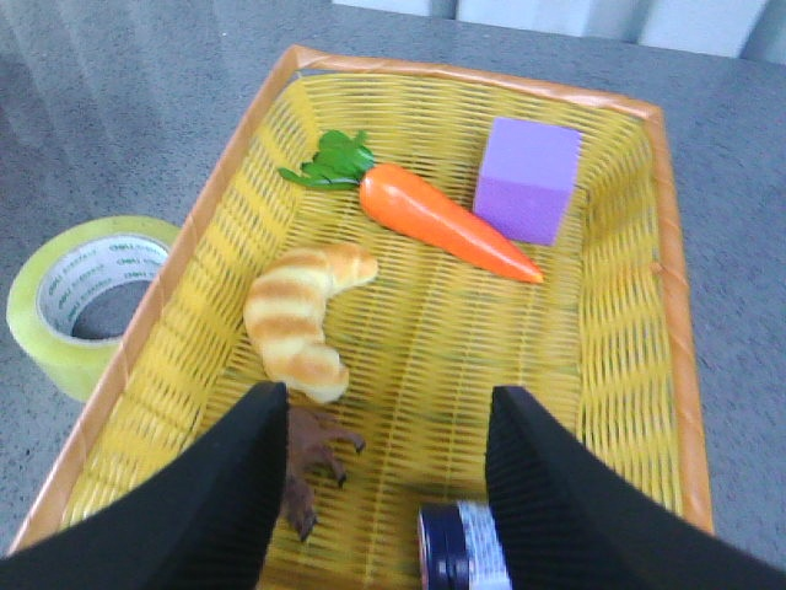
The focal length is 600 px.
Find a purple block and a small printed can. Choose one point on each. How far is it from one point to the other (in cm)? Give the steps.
Purple block: pixel (531, 159), depth ≈ 40.0 cm
Small printed can: pixel (462, 558), depth ≈ 26.8 cm
Difference in the image plane ≈ 21.1 cm
Depth difference = 40.0 − 26.8 = 13.2 cm
Distance = √(difference in the image plane² + depth difference²) = √(21.1² + 13.2²) = 24.9 cm
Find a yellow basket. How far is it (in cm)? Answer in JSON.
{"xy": [596, 341], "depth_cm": 37.9}
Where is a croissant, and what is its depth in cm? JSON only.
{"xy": [285, 306], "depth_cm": 35.3}
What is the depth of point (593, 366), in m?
0.370
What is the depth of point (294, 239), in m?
0.427
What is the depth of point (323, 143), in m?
0.449
